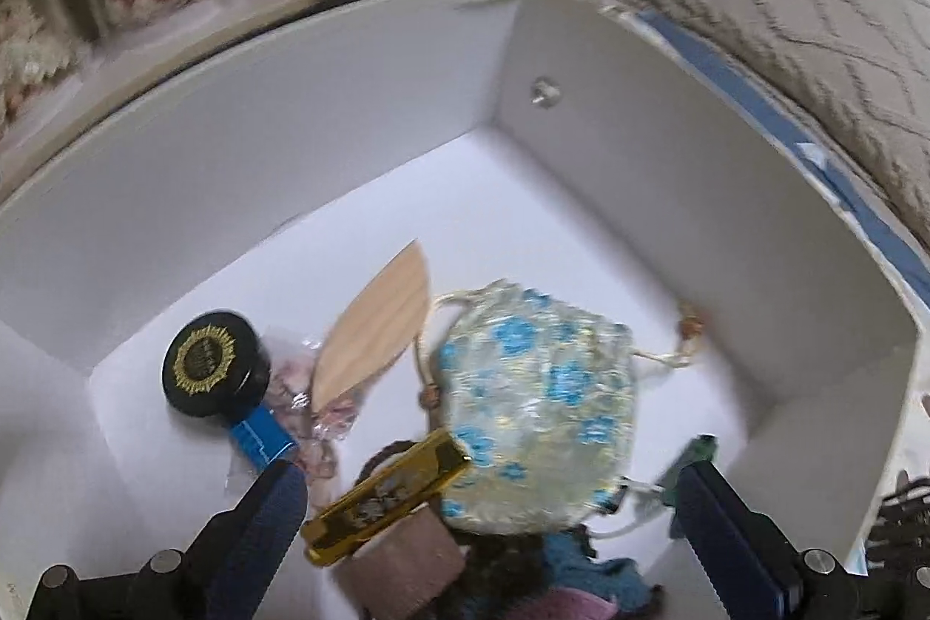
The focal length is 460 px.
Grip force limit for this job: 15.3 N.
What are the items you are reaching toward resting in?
An open white box

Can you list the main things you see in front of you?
Flowered drawstring pouch, black round container, leaf-shaped wooden piece, gold bar-shaped object, blue object, green object, fabric

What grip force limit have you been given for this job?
My grip force limit for this job is 15.3 N.

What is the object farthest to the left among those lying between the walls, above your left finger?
It is a round black container with a gold emblem on its lid.

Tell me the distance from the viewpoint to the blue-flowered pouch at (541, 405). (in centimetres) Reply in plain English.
Close to 19.1 centimetres.

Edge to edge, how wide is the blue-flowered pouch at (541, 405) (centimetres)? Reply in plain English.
8.6 centimetres or so.

